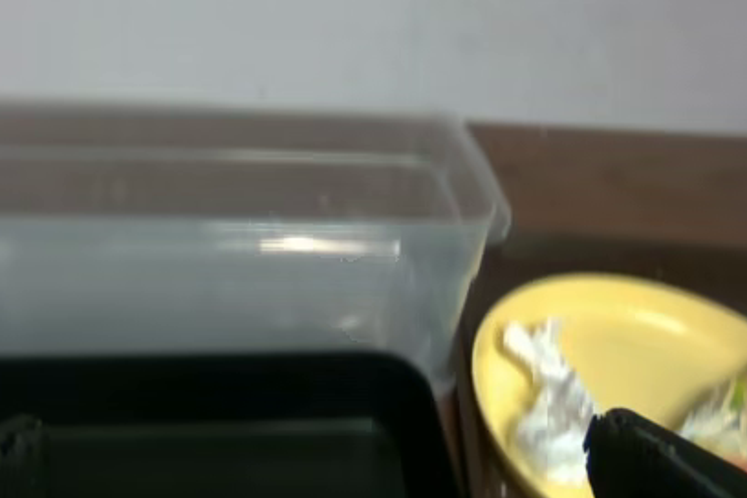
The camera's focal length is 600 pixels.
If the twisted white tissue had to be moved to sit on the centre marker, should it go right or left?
Left.
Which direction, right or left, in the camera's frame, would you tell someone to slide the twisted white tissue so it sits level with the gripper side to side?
Left.
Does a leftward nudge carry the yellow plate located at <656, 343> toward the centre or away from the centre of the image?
Toward the centre.
